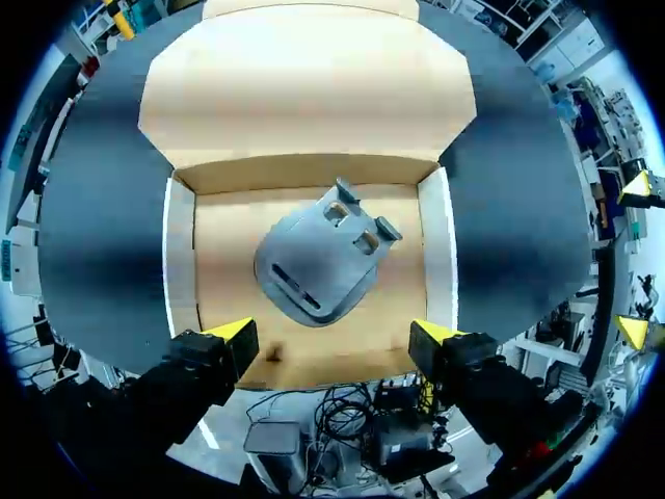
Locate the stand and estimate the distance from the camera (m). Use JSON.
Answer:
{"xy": [317, 265], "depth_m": 0.136}

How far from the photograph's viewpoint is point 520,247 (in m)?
0.187

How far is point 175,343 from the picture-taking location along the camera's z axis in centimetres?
6.1

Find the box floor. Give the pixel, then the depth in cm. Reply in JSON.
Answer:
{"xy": [231, 261], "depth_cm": 15.3}

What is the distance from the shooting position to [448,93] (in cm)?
12.0

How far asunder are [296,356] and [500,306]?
0.209 metres

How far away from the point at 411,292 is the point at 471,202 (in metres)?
0.108

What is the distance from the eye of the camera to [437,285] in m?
0.146

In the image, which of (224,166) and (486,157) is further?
(486,157)

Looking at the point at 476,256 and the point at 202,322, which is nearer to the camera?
the point at 202,322

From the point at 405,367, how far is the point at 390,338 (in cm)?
2.9

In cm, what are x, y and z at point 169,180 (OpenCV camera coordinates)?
(-11.8, -4.6, 12.1)

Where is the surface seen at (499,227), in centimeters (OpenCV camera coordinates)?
(17.5, -1.8, 18.5)

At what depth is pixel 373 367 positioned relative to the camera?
14.4 centimetres

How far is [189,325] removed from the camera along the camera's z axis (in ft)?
0.440

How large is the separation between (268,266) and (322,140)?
86 millimetres

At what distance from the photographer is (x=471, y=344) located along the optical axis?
0.066 meters

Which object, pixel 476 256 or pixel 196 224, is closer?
pixel 196 224

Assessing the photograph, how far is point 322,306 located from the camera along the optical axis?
5.28 inches
